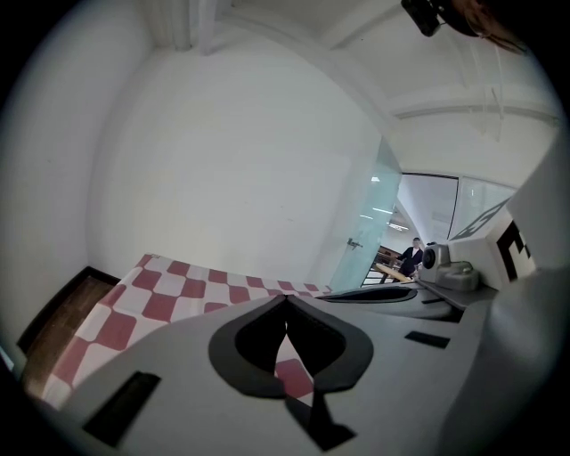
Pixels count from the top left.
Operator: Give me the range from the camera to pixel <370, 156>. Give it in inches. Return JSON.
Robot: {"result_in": 52.3}
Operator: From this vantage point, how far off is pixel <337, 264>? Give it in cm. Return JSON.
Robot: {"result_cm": 148.8}
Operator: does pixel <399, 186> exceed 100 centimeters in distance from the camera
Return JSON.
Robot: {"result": true}
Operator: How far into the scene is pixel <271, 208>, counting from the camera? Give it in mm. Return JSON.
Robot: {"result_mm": 1047}
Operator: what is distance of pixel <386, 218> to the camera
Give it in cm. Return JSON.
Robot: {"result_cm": 168.4}
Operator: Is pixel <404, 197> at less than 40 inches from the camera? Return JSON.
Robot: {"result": false}
